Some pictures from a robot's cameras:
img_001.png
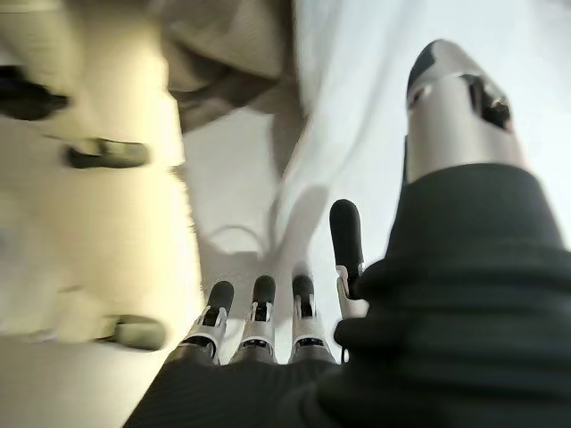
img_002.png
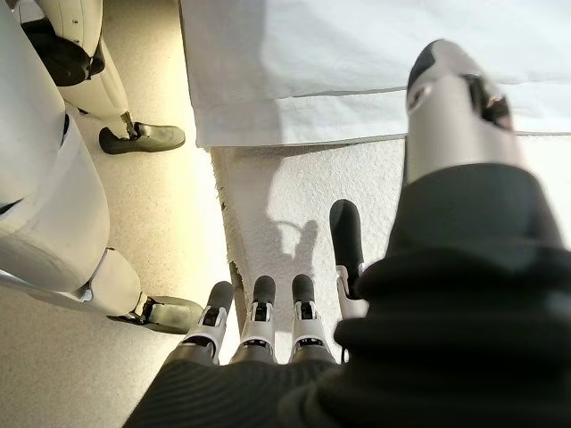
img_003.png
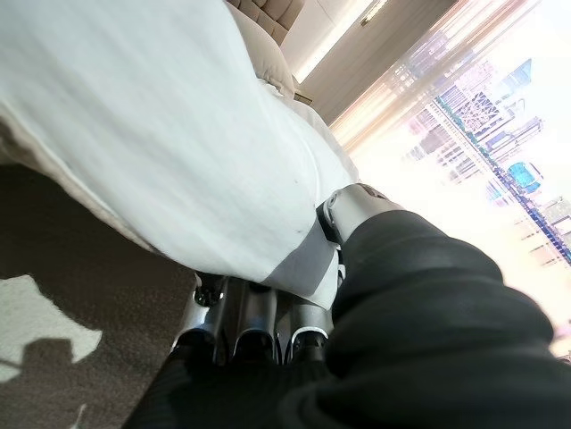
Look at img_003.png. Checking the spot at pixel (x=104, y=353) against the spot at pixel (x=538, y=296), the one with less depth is the spot at pixel (x=104, y=353).
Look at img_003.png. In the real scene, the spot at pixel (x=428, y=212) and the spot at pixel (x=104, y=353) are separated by 120.8 in, point to point.
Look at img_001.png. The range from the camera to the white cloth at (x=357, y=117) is 12.8 in.
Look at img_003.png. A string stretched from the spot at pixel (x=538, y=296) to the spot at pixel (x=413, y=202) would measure 54.0 in.
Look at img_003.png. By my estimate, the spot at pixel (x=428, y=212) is 112.2 in from the camera.
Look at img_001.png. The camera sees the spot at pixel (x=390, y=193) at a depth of 12.1 in.
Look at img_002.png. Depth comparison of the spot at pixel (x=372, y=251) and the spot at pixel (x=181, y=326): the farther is the spot at pixel (x=181, y=326).
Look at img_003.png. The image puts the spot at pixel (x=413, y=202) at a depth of 114.6 in.
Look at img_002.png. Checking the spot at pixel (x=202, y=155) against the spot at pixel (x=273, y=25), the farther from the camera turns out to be the spot at pixel (x=202, y=155).
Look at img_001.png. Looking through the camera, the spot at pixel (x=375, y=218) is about 11.8 in away.
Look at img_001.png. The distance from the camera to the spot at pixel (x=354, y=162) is 12.5 in.
